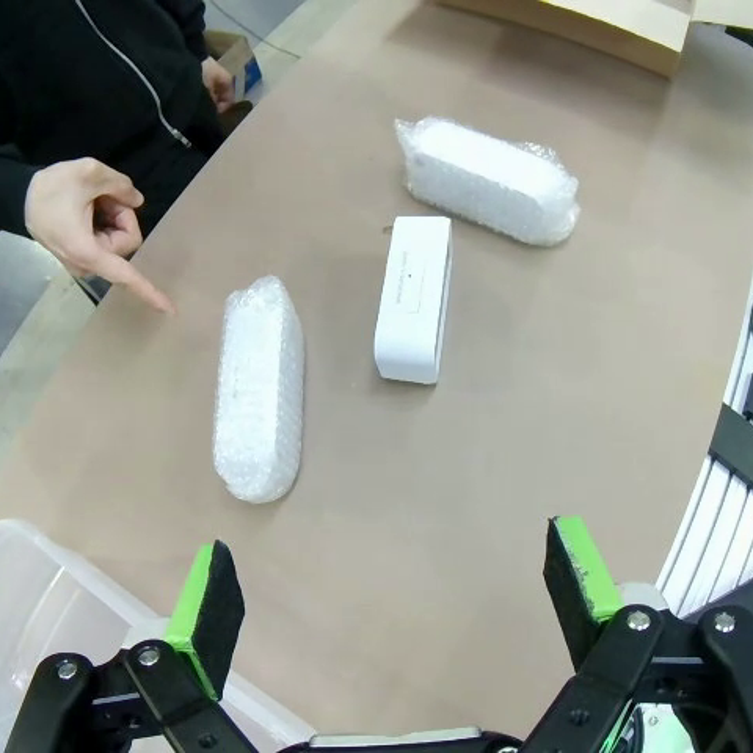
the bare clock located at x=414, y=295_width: 5.2 centimeters
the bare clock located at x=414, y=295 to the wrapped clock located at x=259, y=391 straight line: 14.0 centimeters
